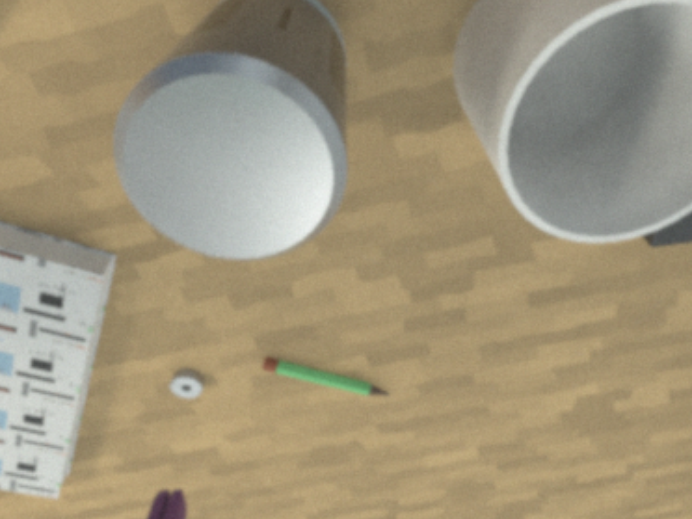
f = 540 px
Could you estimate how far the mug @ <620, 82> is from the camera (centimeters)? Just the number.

25.4

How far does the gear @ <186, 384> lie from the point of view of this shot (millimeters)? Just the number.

372

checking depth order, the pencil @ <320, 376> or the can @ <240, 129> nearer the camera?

can

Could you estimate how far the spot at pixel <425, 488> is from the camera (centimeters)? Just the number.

46.4

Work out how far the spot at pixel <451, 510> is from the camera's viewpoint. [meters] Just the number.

0.485

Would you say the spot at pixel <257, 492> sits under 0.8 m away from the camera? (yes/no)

yes

